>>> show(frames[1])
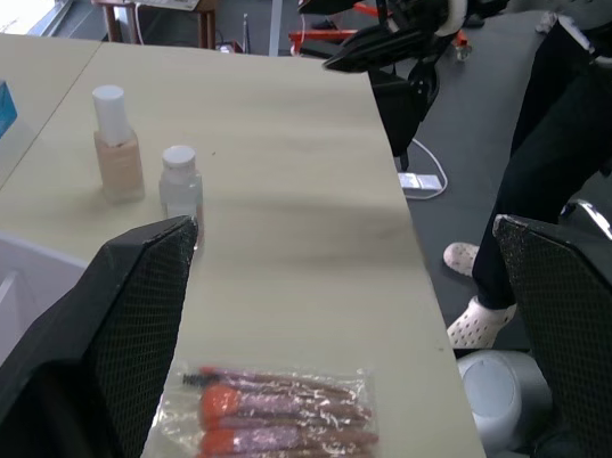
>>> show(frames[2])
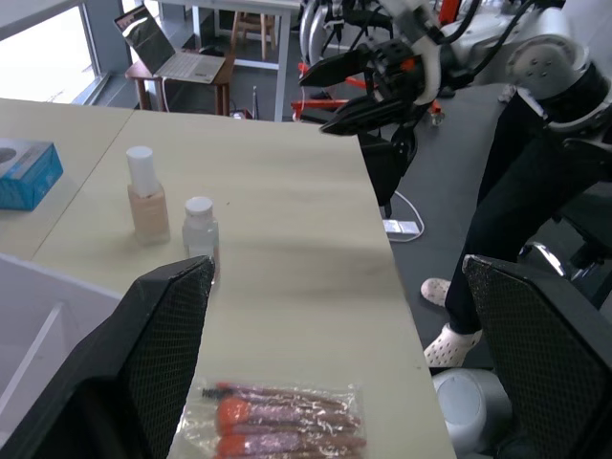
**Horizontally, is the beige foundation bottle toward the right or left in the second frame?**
left

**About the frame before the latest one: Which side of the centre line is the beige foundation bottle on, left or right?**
left

